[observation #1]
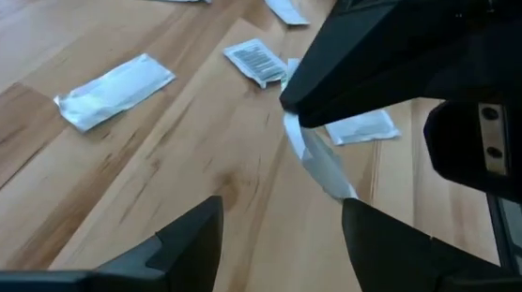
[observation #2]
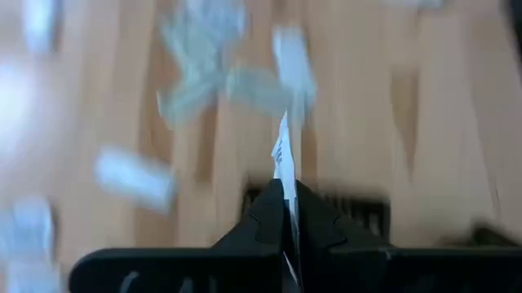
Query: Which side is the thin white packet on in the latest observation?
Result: Left.
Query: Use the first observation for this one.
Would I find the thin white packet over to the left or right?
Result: Left.
